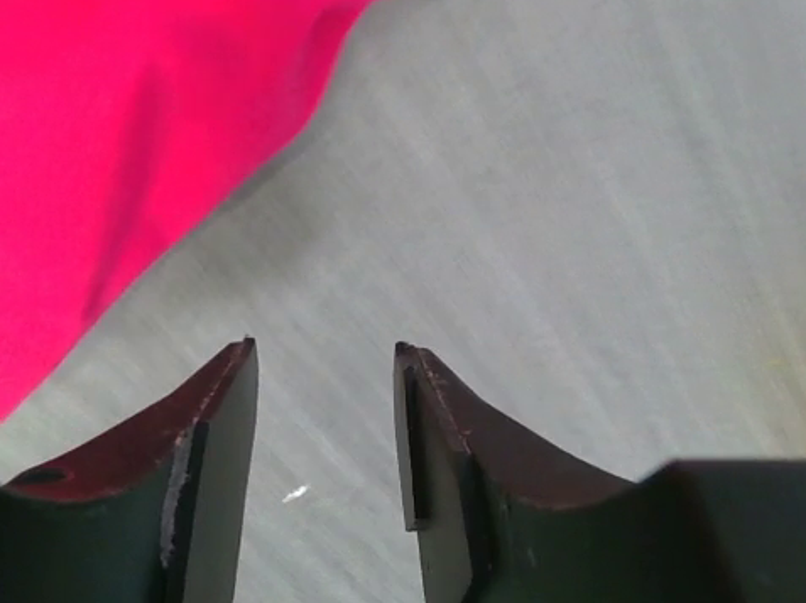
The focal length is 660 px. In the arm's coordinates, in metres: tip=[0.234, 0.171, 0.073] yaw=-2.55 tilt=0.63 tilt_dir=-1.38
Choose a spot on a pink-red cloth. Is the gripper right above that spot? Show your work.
Pink-red cloth: pixel (51, 63)
Where the gripper would land: (279, 285)
Gap right in the image ≈ -0.057 m
Gap up in the image ≈ 0.065 m
Image right, in the arm's axes = (cos(yaw), sin(yaw)) = (cos(-2.55), sin(-2.55)) = (-0.830, -0.558)
Image up, in the arm's axes = (-sin(yaw), cos(yaw)) = (0.558, -0.830)
Move = gap right × image right + gap up × image up = -0.057 × (-0.830, -0.558) + 0.065 × (0.558, -0.830) = (0.084, -0.022) m
Goal = tip + move = (0.234, 0.171) + (0.084, -0.022) = (0.318, 0.149) m
Length of the move = √(0.084² + (-0.022)²) = 0.087 m
Lined up (within 0.02 m)? 0.087 ≥ 0.02, so no
